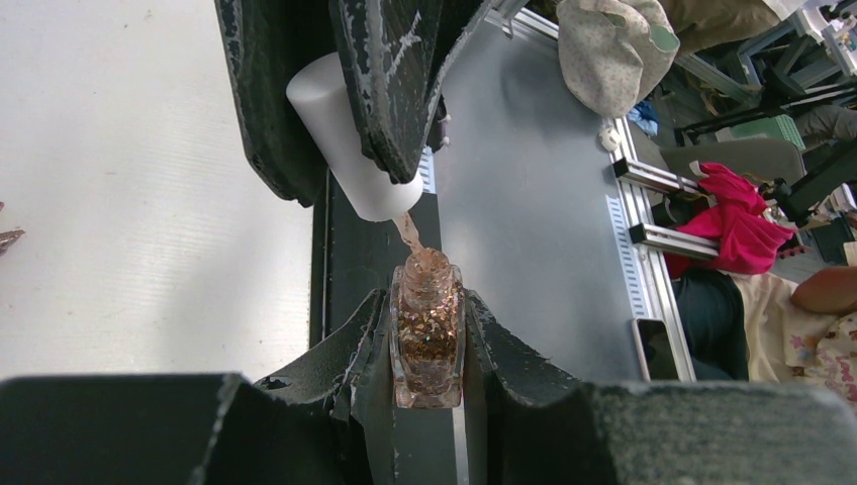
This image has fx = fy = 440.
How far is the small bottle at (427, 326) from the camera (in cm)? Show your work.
Physical size ~ 4.7 cm
Edge pixels: (427, 249), (427, 407)
Apparent size = 407 - 249 = 158 px
Distance = focal length * physical size / apparent size = 440 * 4.7 / 158 = 13.1 cm
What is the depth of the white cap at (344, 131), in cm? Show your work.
Physical size ~ 3.4 cm
Edge pixels: (302, 68), (402, 215)
Apparent size = sqrt((402 - 302)**2 + (215 - 68)**2) = 178 px
Distance = focal length * physical size / apparent size = 440 * 3.4 / 178 = 8.4 cm
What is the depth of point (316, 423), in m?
0.047
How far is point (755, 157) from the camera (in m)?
1.502
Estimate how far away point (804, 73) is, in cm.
277.3
